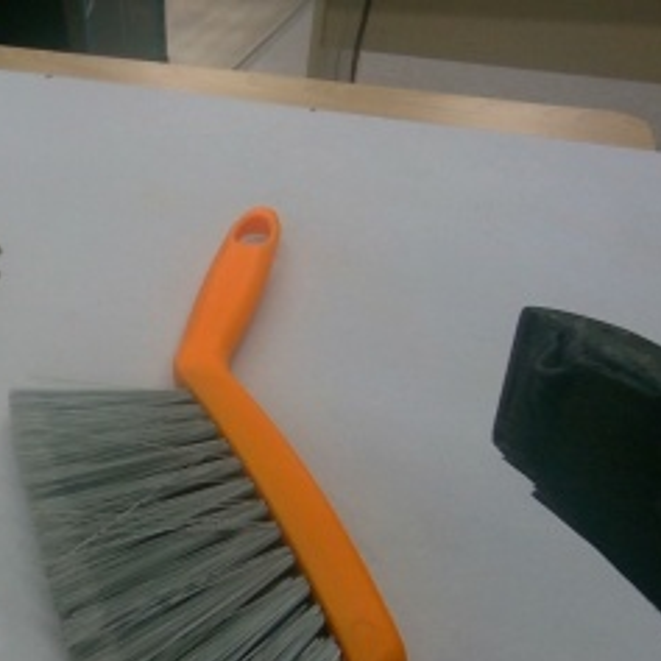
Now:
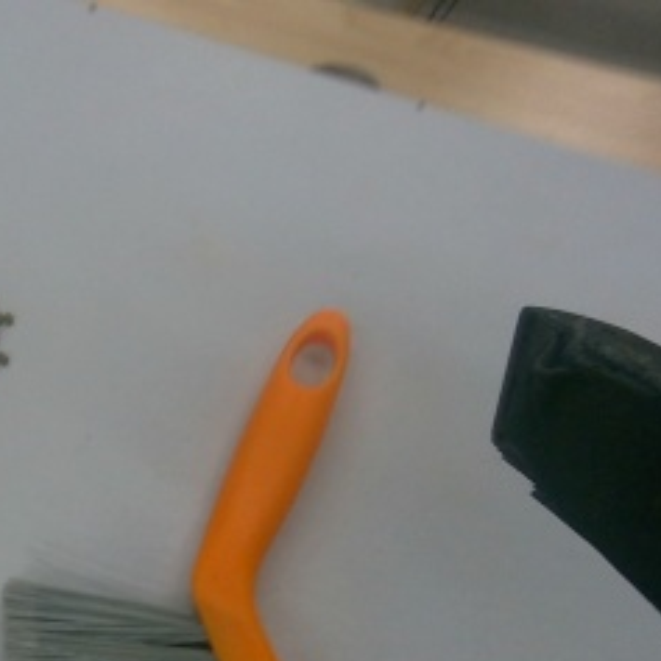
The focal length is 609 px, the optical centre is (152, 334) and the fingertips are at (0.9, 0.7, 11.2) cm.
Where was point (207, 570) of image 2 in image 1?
[187, 351]
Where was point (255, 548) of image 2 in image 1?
[225, 337]
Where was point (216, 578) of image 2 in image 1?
[195, 353]
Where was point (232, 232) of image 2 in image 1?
[178, 182]
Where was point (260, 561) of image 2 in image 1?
[234, 348]
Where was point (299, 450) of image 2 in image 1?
[251, 276]
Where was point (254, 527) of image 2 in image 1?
[222, 323]
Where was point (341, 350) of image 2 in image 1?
[274, 226]
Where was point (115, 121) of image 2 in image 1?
[76, 134]
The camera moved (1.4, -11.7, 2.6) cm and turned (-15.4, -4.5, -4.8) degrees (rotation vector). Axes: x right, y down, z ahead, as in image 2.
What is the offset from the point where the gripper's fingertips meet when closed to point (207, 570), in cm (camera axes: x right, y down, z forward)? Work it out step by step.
Same point in image 1: (187, 351)
Lens distortion: small
With the camera's turn undone = (187, 351) rotated by (15.4, 4.5, 4.8) degrees = (243, 189)
Parallax in y = 189 − 570 = -381 px
Pixels from centre = 189 − 334 = -145 px
Depth = (focal length × move down − pixels from centre × move ahead) ÷ parallax = (609 × (-11.7) − (-145) × 2.6) ÷ (-381) = (-7125.3 − (-377)) ÷ (-381) = -6748.3 ÷ (-381) = 17.7 cm
Right of the camera = (x − centre x) × depth ÷ focal length = (207 − 152) × 17.7 ÷ 609 = 1.6 cm
Down from the camera = (y − centre y) × depth ÷ focal length = (570 − 334) × 17.7 ÷ 609 = 6.9 cm
From the fingertips = (right, down, depth) − fingertips = (1.6, 6.9, 17.7) − (0.9, 0.7, 11.2) = (0.7, 6.2, 6.5) cm
Between the fingers? no
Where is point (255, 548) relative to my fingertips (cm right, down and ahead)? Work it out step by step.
Same point in image 1: (225, 337)
Lens distortion: small
With the camera's turn undone = (225, 337) rotated by (15.4, 4.5, 4.8) degrees = (284, 177)
Parallax in y = 177 − 548 = -371 px
Pixels from centre = 177 − 334 = -157 px
Depth = (focal length × move down − pixels from centre × move ahead) ÷ parallax = (609 × (-11.7) − (-157) × 2.6) ÷ (-371) = (-7125.3 − (-408.2)) ÷ (-371) = -6717.1 ÷ (-371) = 18.1 cm
Right of the camera = (x − centre x) × depth ÷ focal length = (255 − 152) × 18.1 ÷ 609 = 3.1 cm
Down from the camera = (y − centre y) × depth ÷ focal length = (548 − 334) × 18.1 ÷ 609 = 6.4 cm
From the fingertips = (right, down, depth) − fingertips = (3.1, 6.4, 18.1) − (0.9, 0.7, 11.2) = (2.2, 5.7, 6.9) cm
Between the fingers? no
